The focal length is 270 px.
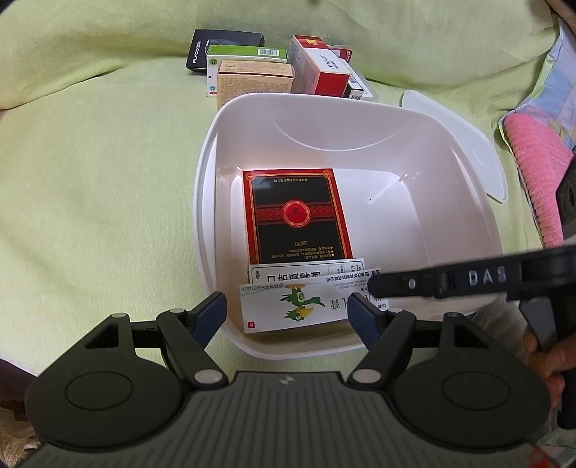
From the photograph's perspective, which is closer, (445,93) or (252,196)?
(252,196)

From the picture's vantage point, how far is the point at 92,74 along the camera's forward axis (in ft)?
1.280

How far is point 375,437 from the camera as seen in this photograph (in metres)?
0.039

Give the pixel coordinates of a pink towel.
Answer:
(536, 180)

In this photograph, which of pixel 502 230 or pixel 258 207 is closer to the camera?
pixel 258 207

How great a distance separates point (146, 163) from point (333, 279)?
11.54 inches

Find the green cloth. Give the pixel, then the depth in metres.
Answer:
(90, 202), 0.293 metres

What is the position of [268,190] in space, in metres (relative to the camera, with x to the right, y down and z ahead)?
(-0.024, -0.052, 0.303)

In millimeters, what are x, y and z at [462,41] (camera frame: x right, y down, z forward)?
(356, -402, 353)

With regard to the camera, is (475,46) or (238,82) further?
(475,46)

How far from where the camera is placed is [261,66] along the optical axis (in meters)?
0.324

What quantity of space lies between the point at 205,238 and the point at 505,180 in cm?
62.5

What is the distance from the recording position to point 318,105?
251 millimetres

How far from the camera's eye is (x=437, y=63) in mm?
422

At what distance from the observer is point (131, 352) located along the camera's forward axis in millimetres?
66

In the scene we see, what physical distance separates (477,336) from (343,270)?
0.587 feet

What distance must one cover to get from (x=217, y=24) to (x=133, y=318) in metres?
0.486

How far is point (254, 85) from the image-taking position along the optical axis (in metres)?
0.328

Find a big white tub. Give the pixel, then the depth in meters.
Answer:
[207,223], 0.188 meters

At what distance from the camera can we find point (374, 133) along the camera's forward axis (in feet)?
0.974
